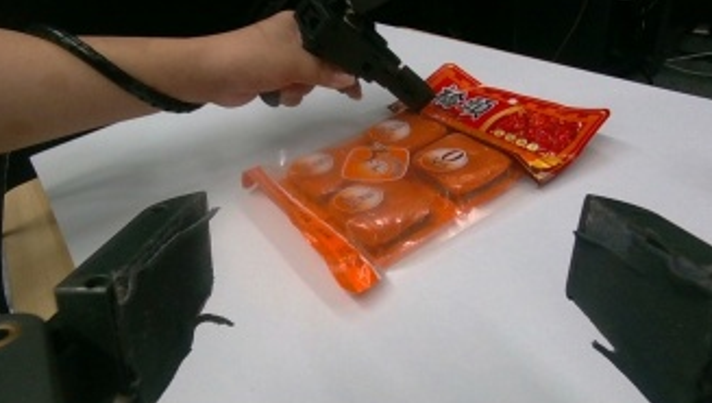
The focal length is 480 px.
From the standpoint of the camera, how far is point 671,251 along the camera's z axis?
0.241ft

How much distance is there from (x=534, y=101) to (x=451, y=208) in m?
0.130

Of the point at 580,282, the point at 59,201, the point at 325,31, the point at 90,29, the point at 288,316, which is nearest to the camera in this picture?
the point at 580,282

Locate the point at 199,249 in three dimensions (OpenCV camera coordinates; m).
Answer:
(-0.030, 0.009, 0.090)

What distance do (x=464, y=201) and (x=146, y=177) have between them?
0.991 feet

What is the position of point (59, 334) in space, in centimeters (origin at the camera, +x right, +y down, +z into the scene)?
(-4.1, 1.9, 6.5)

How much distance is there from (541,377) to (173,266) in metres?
0.214

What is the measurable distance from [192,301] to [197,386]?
0.202 metres

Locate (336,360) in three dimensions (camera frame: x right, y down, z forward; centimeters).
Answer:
(-1.1, 8.8, 26.2)

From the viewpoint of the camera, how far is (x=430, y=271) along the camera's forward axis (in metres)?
0.304

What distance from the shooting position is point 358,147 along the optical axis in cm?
41.8

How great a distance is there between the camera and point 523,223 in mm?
327

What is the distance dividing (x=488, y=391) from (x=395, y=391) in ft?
0.152

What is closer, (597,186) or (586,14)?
(597,186)

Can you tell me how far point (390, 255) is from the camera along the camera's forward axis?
317 mm

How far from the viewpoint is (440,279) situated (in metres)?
0.297

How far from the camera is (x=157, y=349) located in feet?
0.248

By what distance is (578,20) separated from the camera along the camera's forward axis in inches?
57.23

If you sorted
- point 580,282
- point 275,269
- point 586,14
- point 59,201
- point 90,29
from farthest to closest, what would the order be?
point 586,14 → point 90,29 → point 59,201 → point 275,269 → point 580,282

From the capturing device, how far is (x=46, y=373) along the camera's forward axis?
5.3cm

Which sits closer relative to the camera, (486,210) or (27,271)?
(486,210)

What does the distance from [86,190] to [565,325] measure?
42.7 cm

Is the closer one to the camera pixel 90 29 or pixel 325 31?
pixel 325 31
